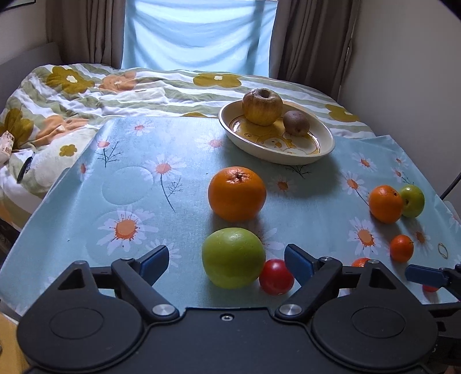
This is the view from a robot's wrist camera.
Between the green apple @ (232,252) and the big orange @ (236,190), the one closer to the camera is the green apple.
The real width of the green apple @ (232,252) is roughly 48 mm.
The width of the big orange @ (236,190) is 59 mm.
